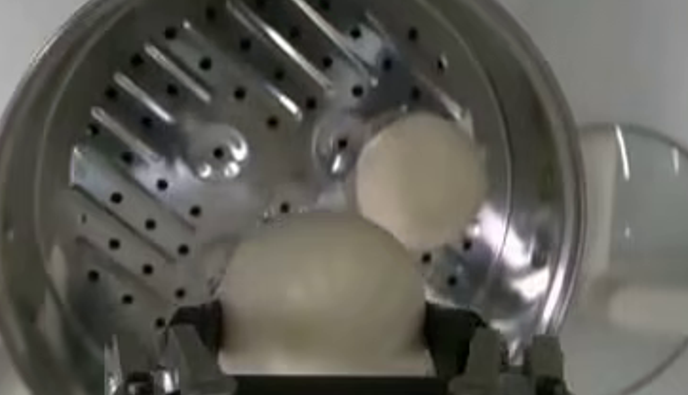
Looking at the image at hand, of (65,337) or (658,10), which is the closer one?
(65,337)

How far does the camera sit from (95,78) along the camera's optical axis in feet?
1.060

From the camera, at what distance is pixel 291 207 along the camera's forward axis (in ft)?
1.214

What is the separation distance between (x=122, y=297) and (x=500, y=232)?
23.0 cm

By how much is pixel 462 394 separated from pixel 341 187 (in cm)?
22.3

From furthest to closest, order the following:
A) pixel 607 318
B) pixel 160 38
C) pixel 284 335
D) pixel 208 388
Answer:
1. pixel 607 318
2. pixel 160 38
3. pixel 284 335
4. pixel 208 388

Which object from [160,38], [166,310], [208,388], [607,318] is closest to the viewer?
[208,388]

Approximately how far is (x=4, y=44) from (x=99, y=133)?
177mm

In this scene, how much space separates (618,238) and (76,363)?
0.489 m

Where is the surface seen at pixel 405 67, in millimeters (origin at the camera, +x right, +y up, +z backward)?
(34, 74, -359)

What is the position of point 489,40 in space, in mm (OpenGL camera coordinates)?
(74, 80, -326)

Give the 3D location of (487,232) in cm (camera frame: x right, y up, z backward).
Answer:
(8.7, -2.1, -39.7)

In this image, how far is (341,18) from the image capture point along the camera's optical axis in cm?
34.5

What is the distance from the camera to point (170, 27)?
32.4 cm

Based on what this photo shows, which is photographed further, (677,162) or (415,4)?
(677,162)

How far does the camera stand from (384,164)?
0.340 metres

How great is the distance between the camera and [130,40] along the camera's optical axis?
1.050 feet

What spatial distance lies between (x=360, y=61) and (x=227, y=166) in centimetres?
9.5

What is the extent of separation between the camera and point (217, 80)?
1.110ft

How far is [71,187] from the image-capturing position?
1.111ft

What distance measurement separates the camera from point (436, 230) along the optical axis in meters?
0.344

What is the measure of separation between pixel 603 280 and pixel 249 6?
404 millimetres

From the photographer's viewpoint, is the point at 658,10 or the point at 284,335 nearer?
the point at 284,335
